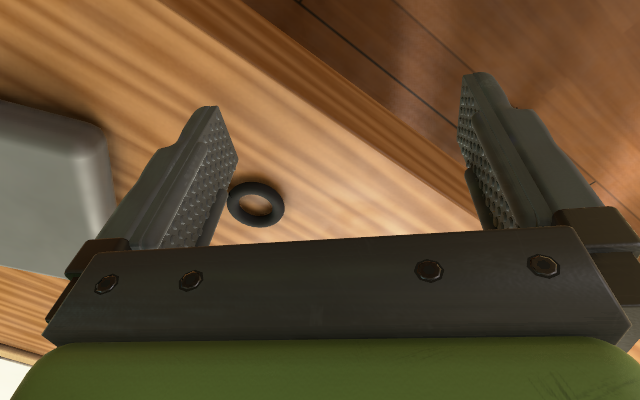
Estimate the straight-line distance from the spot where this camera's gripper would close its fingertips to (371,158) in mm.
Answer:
63

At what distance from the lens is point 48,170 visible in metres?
0.20

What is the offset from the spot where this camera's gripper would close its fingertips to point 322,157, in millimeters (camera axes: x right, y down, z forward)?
(-6, 8, 60)

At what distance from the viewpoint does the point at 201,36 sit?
0.553 ft

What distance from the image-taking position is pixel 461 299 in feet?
0.18

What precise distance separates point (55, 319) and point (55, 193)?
6.88 inches

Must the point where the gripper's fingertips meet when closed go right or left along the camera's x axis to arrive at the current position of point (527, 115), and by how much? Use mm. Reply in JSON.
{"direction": "right", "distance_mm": 53}

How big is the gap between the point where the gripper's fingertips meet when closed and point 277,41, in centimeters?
8.8

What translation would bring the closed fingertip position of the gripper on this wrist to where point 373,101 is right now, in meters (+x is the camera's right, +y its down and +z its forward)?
(0.028, -0.034, 0.093)

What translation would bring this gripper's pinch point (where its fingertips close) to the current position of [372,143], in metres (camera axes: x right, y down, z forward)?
(0.022, 0.001, 0.053)

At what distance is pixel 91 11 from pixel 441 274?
18.9cm

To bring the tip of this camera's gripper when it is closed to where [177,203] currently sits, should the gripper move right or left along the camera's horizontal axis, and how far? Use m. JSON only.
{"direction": "left", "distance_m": 0.050}

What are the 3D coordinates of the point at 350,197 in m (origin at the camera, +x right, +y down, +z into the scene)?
(0.019, -0.002, 0.229)

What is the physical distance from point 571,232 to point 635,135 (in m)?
1.25

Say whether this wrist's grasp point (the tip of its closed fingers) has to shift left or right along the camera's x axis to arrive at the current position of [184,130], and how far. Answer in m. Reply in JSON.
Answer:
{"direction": "left", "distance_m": 0.058}

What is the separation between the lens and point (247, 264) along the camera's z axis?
0.07 m

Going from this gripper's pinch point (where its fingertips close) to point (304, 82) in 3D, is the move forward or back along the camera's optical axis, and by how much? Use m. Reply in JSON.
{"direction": "forward", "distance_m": 0.047}

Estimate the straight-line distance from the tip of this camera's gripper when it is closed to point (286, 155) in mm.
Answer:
67

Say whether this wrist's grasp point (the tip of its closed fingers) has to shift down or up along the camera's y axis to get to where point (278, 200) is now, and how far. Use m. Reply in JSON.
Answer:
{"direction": "down", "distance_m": 0.033}

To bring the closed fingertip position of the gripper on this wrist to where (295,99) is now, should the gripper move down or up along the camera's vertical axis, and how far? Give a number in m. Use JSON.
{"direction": "up", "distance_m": 0.019}
